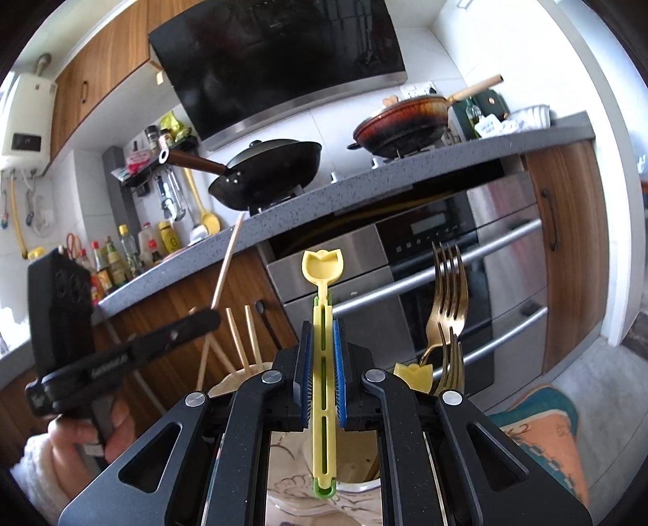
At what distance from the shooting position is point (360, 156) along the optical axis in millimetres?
912

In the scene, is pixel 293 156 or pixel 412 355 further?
pixel 293 156

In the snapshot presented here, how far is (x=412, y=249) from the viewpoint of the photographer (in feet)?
1.375

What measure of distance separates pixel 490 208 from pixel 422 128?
0.305 m

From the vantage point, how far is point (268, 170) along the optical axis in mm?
577

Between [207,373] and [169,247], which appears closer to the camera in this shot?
[207,373]

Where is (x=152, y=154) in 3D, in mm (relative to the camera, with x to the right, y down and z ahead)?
(-736, -485, 801)

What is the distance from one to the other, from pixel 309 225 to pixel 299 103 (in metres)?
0.647

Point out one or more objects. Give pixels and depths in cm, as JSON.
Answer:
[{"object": "yellow utensil", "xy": [322, 323], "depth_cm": 12.4}]

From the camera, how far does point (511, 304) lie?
44.2cm

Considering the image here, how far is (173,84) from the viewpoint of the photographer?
0.616 metres

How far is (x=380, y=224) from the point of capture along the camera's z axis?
412mm

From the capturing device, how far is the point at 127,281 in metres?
0.776

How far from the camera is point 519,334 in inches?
17.77

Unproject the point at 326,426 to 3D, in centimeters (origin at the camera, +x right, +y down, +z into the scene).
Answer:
(0.1, 7.1, 9.5)

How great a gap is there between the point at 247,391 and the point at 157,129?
1.178 meters

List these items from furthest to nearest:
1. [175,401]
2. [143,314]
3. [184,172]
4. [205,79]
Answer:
[184,172] > [205,79] > [175,401] > [143,314]

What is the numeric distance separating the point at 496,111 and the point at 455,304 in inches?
39.44
